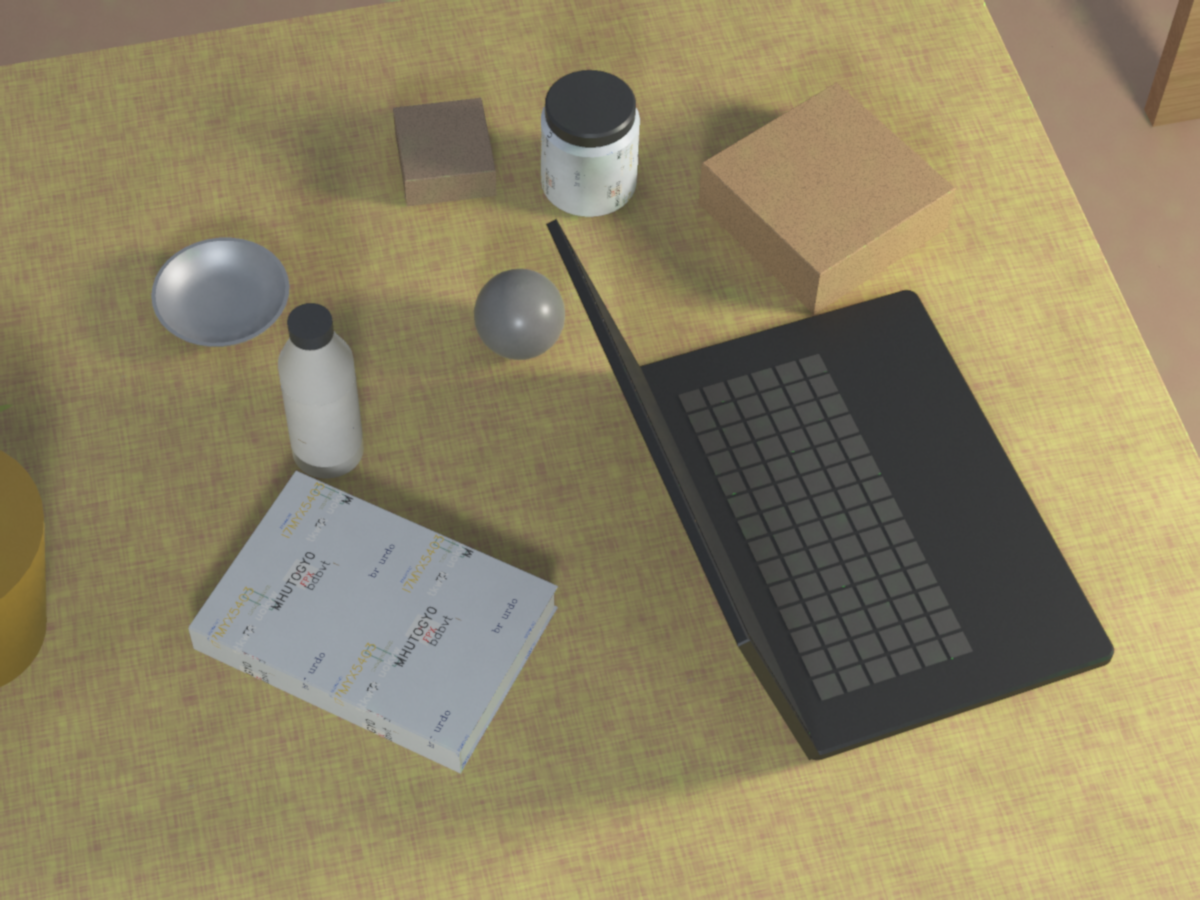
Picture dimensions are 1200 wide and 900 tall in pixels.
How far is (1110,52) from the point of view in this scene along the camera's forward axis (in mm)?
3054

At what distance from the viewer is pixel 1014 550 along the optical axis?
1.58 metres

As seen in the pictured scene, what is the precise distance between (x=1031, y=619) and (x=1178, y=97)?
156.2 cm

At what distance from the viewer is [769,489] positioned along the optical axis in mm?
1608

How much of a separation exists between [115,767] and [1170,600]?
2.377 feet

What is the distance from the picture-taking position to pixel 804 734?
57.49 inches

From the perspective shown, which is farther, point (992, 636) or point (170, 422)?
point (170, 422)

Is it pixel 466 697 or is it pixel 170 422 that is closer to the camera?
pixel 466 697

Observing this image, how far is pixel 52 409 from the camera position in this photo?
1650 millimetres

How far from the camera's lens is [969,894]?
1.46m

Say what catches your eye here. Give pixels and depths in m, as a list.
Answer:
- box (444, 151): 1.753 m
- ball (519, 314): 1.631 m

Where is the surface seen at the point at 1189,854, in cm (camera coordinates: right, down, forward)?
(38.1, 26.1, 147.4)

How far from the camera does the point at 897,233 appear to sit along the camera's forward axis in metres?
1.71

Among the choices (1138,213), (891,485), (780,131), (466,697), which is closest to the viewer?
(466,697)

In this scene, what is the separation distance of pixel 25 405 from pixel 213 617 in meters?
0.25

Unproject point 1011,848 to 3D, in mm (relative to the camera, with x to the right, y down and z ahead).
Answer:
(266, 257, 1474)

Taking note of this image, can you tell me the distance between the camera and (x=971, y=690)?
1524mm

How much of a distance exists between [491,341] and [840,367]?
256mm
